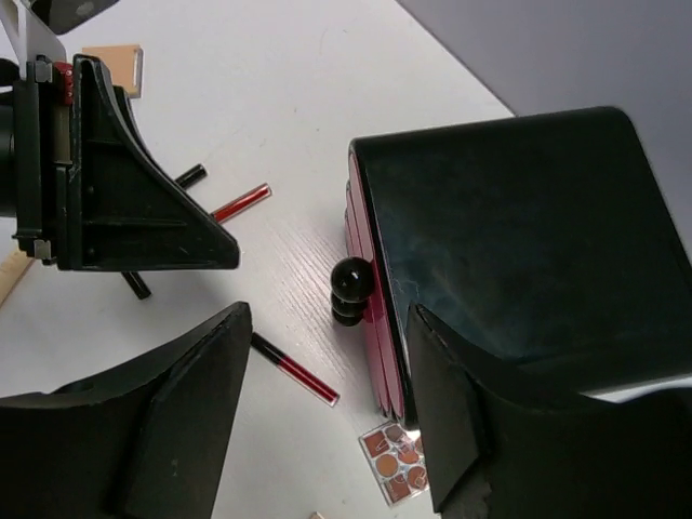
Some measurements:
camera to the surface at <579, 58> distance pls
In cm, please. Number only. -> 39.1
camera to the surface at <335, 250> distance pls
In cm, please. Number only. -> 44.7
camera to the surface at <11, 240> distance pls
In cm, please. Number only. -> 43.8
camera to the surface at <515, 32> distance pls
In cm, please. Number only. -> 43.0
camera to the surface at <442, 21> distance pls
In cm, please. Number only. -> 50.1
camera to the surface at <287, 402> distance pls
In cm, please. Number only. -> 40.2
